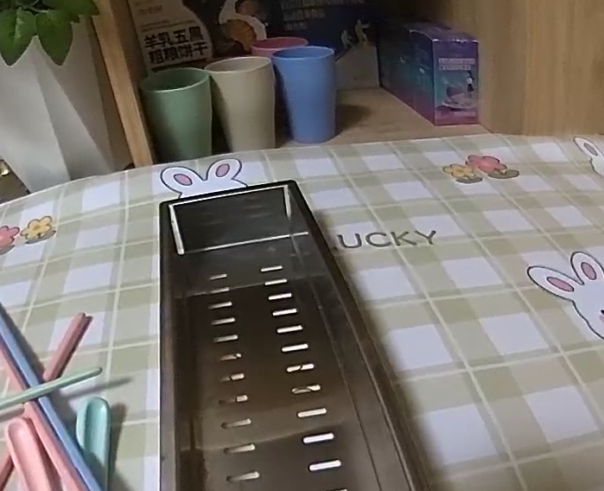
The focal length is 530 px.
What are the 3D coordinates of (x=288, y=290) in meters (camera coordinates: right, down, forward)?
(-0.009, 0.028, 0.338)

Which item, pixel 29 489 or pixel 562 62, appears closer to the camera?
pixel 29 489

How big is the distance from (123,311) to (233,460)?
0.470 ft

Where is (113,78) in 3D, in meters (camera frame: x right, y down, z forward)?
(-0.160, -0.159, 0.453)

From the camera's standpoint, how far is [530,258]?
1.205 ft

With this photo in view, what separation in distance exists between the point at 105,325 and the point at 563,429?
0.901ft

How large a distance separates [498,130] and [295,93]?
25.1 centimetres

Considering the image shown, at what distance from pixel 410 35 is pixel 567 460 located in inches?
22.34

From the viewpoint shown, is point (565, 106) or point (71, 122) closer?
point (71, 122)

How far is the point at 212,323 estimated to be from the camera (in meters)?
0.31

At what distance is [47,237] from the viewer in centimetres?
42.9

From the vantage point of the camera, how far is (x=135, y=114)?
1.558 ft

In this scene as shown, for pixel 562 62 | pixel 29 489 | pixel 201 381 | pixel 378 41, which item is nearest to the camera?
pixel 29 489

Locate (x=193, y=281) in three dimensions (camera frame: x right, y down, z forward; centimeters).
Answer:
(-7.1, 2.4, 35.0)

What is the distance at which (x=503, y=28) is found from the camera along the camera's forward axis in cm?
55.1

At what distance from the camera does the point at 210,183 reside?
47.0 centimetres

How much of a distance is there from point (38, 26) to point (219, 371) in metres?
0.30

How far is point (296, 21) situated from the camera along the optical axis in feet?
2.40

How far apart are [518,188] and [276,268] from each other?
0.25 meters

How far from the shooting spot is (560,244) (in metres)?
0.38

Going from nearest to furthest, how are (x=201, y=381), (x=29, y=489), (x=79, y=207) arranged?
(x=29, y=489) < (x=201, y=381) < (x=79, y=207)

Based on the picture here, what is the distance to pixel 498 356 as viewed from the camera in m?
0.28

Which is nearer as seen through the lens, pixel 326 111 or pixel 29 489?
pixel 29 489
